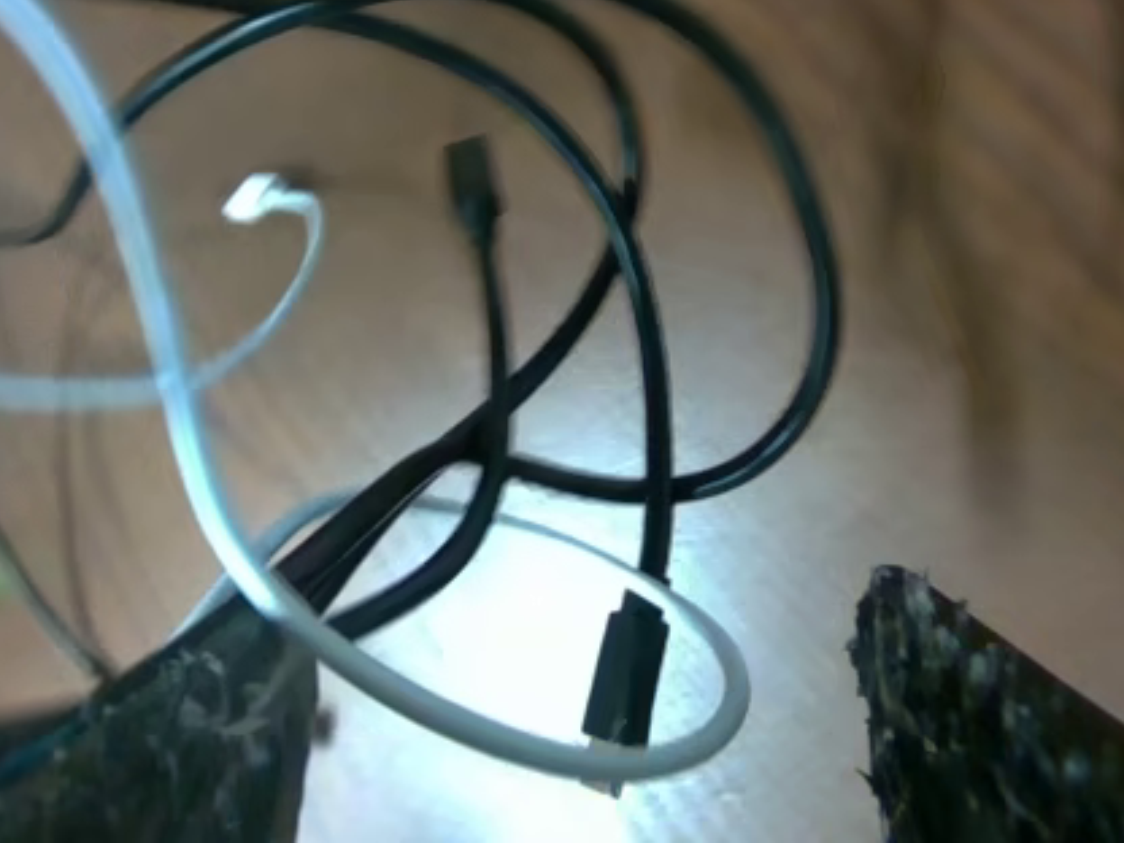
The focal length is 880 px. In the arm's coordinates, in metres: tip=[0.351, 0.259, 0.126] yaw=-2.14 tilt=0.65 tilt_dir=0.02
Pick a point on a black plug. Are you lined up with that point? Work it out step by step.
Black plug: pixel (468, 152)
Going straight down, the gripper lands at: (779, 543)
Offset right in the image ≈ -0.086 m
Offset up in the image ≈ 0.109 m
Image right, in the arm's axes = (cos(yaw), sin(yaw)) = (cos(-2.14), sin(-2.14)) = (-0.539, -0.842)
Image up, in the arm's axes = (-sin(yaw), cos(yaw)) = (0.842, -0.539)
Move = offset right × image right + offset up × image up = -0.086 × (-0.539, -0.842) + 0.109 × (0.842, -0.539) = (0.138, 0.014) m
Target = tip + move = (0.351, 0.259) + (0.138, 0.014) = (0.489, 0.273) m
Length of the move = √(0.138² + 0.014²) = 0.139 m
Lined up (within 0.02 m)? 0.139 ≥ 0.02, so no
